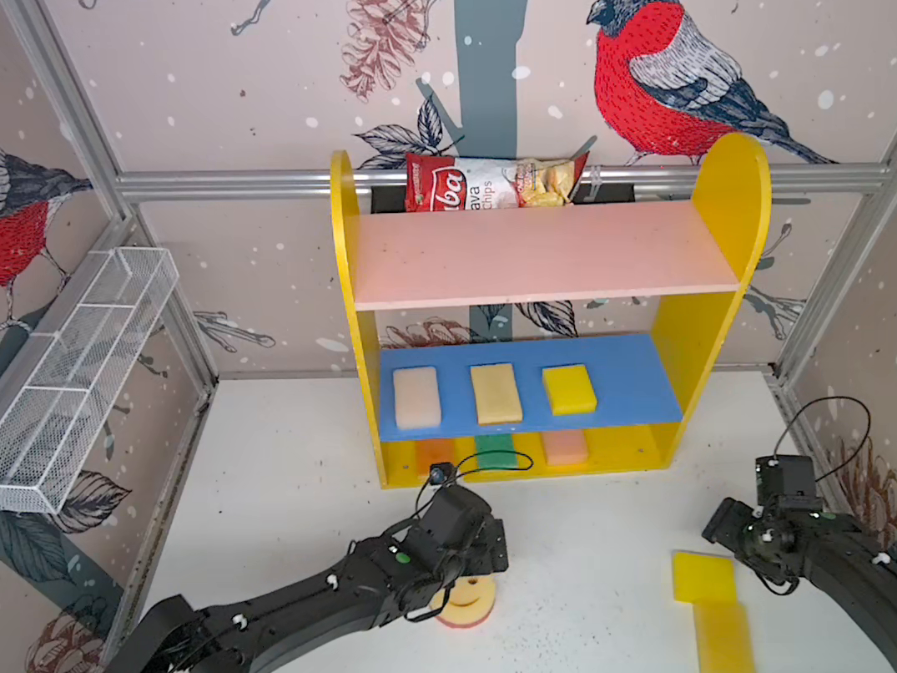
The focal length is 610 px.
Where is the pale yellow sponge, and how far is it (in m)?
(498, 399), 0.980 m
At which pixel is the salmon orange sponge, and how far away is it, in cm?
(563, 447), 106.7 cm
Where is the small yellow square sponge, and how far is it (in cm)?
(570, 388), 99.7 cm
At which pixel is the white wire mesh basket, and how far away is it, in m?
(42, 446), 0.725 m
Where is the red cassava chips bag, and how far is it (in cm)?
(433, 182), 87.9 cm
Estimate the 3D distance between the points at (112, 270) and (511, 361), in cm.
63.0
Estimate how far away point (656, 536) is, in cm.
100.1
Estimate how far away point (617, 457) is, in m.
1.06
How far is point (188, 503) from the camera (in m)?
1.06
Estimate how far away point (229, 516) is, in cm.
103.2
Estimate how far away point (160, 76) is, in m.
0.84
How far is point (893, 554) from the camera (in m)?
0.97
